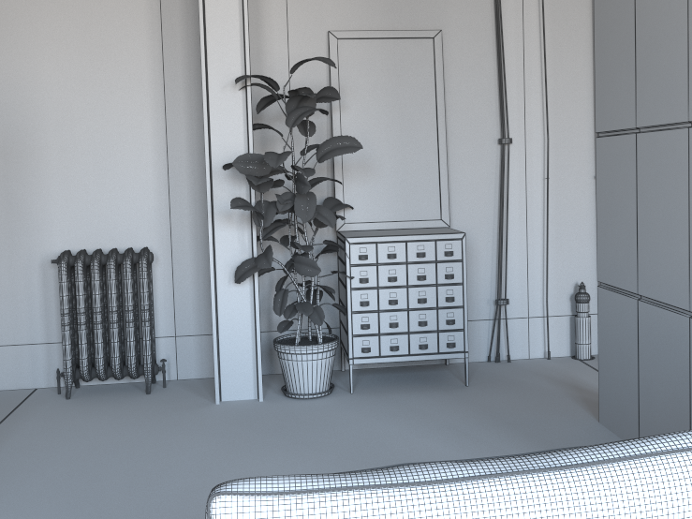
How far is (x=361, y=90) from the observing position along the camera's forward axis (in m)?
5.86

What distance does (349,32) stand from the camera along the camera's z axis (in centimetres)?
583

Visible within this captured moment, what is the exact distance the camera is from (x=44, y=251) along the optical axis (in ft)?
19.1

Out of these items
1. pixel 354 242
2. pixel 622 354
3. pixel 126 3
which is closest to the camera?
pixel 622 354

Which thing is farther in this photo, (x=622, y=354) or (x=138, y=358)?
(x=138, y=358)

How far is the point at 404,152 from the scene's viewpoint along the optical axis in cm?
589

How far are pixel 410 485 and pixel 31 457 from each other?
353cm

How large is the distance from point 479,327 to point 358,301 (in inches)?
48.6

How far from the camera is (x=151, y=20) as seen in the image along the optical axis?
5731mm

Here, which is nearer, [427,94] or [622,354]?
[622,354]

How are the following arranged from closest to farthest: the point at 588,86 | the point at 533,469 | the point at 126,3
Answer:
the point at 533,469 → the point at 126,3 → the point at 588,86

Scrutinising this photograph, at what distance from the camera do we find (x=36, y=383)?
5.92 m

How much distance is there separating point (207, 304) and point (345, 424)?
1.64 metres

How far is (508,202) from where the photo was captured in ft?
20.0

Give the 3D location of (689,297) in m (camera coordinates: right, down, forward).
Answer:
(1.49, 0.16, 3.57)

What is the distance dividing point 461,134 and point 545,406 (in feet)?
6.86

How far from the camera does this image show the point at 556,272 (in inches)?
244

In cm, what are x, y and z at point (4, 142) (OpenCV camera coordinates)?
(-234, -80, 573)

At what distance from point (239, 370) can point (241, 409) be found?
298mm

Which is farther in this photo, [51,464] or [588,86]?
[588,86]

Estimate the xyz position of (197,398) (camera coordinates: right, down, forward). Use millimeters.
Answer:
(-968, 903, 5491)

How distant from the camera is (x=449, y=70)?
5966mm

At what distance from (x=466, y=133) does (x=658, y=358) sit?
2.61 m
